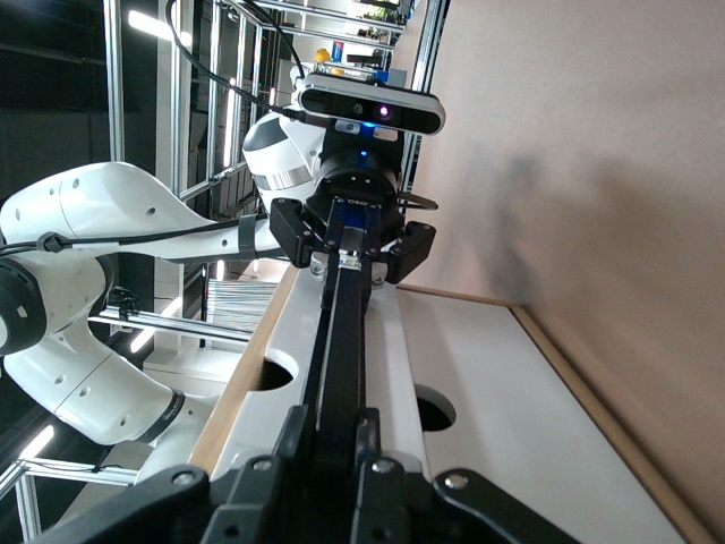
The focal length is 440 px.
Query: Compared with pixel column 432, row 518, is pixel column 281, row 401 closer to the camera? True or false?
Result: False.
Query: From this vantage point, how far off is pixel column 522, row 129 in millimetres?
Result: 451
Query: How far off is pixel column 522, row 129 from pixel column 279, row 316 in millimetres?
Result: 341
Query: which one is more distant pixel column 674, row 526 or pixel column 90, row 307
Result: pixel column 90, row 307
